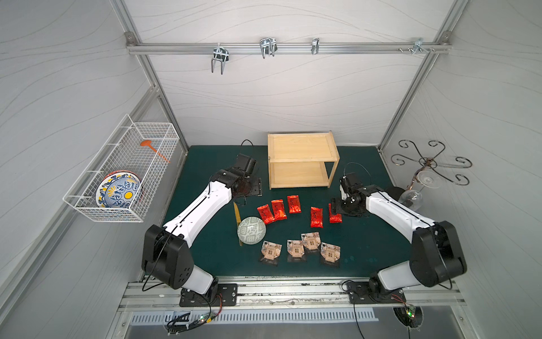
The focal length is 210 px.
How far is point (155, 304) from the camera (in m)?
0.741
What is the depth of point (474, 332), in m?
0.697
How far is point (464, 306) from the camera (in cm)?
73.8
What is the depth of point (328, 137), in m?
0.988
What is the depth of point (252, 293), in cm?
76.2
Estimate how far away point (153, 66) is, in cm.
89.5
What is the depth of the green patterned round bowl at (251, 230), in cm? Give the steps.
Physical span ≈ 11.8 cm
Edges: (251, 215), (251, 244)
Apparent span = 244 - 215 = 29 px
Distance = focal length * physical span / apparent span = 210 * 11.8 / 29 = 85.4 cm
